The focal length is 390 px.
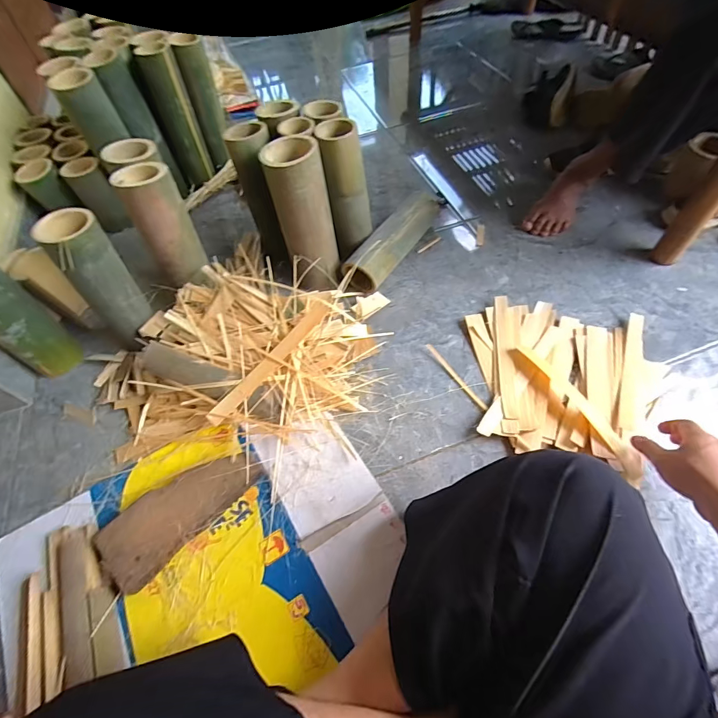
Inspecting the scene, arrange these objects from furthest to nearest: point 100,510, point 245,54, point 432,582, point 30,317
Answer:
point 245,54 → point 30,317 → point 100,510 → point 432,582

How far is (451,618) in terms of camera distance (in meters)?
0.367

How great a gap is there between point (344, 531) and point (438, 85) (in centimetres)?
211.0

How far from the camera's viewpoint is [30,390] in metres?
0.740

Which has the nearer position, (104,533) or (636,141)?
(104,533)

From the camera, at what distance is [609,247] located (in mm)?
871

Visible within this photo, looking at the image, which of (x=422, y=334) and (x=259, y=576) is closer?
(x=259, y=576)

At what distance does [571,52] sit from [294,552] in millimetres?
2032

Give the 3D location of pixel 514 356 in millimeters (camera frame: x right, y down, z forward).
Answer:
(284, -4, 709)

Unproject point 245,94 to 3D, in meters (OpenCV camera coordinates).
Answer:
(-0.409, -0.956, 1.401)

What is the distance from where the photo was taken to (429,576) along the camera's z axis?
41.1 centimetres

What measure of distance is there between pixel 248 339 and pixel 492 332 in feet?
1.505

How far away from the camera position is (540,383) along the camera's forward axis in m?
0.661

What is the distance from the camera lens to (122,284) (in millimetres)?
671

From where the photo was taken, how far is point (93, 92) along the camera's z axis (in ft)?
2.651

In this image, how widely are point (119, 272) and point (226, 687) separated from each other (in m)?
0.612

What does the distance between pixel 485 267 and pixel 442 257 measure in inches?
3.93

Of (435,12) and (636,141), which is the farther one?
(435,12)

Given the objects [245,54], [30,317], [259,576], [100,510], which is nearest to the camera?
[259,576]

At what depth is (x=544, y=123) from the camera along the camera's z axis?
1.176m

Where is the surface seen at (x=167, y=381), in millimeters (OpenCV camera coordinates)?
(-335, 39, 681)

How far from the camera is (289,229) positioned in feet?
2.439

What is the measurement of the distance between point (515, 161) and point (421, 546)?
1512mm
